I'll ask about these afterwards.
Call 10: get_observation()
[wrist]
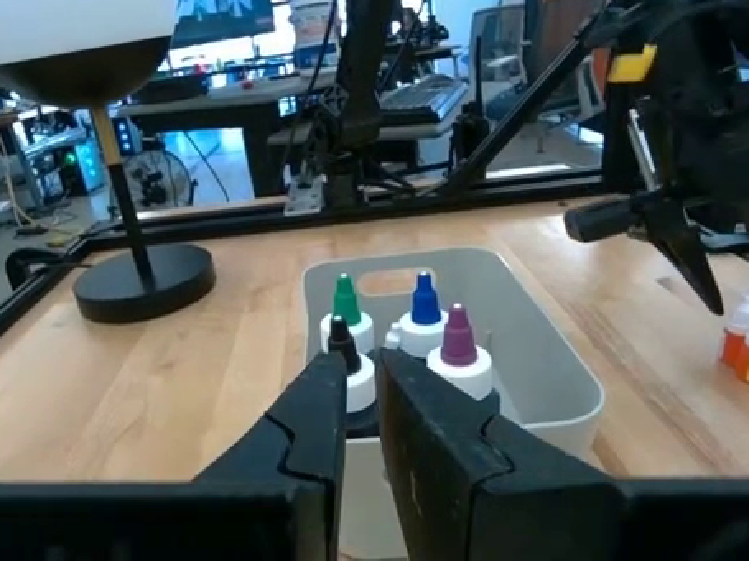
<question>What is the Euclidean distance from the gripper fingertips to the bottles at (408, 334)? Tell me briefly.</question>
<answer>approx 16.2 cm</answer>
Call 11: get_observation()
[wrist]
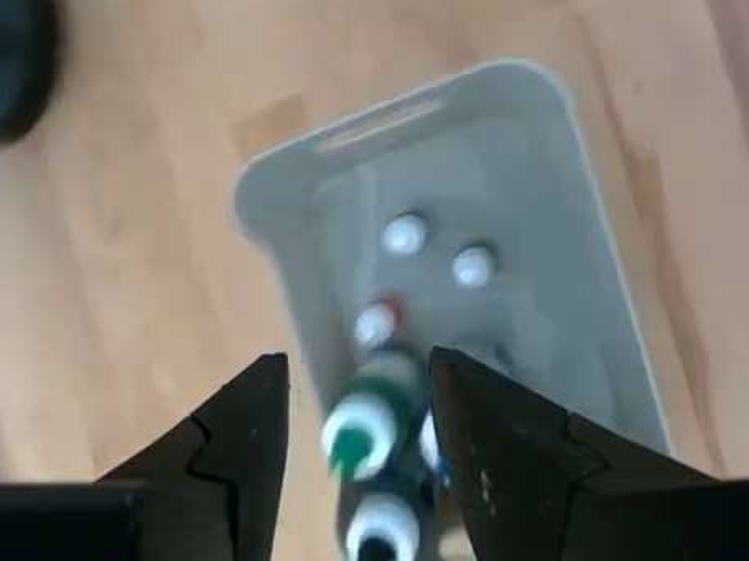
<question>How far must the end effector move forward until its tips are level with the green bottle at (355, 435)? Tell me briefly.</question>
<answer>7.1 cm or so.</answer>
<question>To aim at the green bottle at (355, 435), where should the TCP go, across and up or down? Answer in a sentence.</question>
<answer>Go 0.8 cm right and 7.1 cm down.</answer>
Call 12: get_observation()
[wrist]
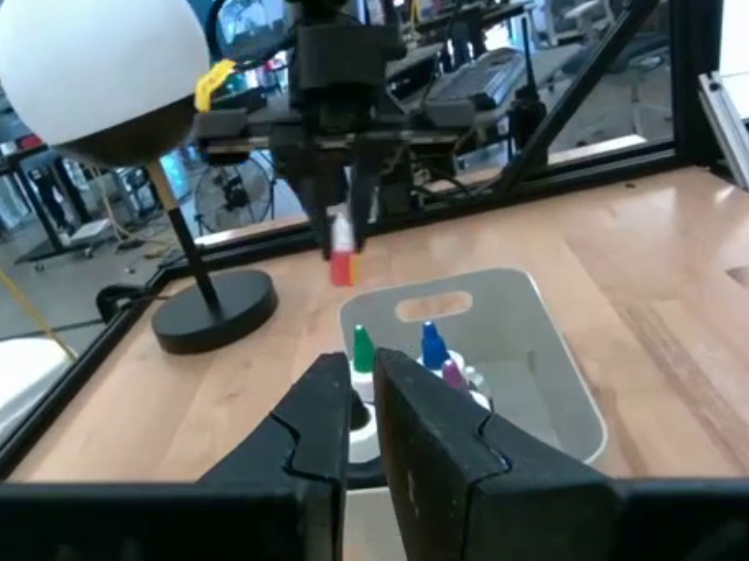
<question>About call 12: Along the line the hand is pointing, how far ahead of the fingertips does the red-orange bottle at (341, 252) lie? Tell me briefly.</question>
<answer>23.2 cm more.</answer>
